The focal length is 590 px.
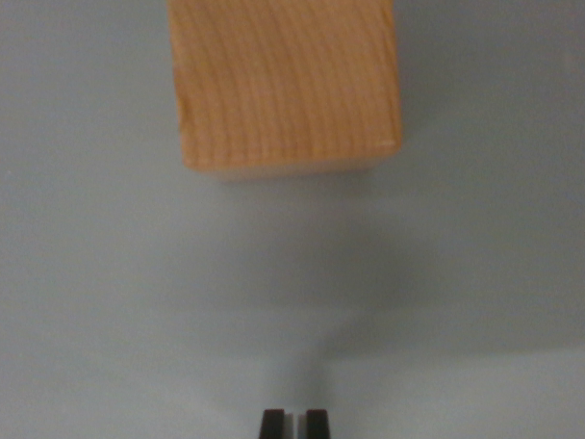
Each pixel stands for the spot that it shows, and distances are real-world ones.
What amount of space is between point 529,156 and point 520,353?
0.178 feet

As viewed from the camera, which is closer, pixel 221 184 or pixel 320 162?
pixel 320 162

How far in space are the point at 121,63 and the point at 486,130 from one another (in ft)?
0.329

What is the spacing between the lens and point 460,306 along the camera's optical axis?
162mm

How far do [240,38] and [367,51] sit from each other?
2.5cm

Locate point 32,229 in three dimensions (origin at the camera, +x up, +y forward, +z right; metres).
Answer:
(-0.003, 0.161, -0.071)

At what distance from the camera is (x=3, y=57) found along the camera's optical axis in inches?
6.30

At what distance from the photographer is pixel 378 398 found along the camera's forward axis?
16.3 centimetres

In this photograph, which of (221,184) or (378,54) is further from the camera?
(221,184)

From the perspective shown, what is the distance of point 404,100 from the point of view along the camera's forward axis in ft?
0.526

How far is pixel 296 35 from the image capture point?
11.7cm

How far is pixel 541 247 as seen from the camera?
162mm

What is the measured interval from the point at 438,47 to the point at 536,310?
7.7 centimetres

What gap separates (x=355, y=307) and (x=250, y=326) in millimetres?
30

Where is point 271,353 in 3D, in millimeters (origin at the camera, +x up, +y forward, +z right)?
(-37, 162, -6)

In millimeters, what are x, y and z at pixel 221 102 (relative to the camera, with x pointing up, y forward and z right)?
(23, 117, -14)

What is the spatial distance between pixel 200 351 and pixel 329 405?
1.53 inches

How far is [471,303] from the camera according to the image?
16.2 cm

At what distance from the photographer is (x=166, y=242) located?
162 millimetres

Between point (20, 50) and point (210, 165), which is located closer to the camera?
point (210, 165)

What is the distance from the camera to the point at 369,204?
0.529 ft
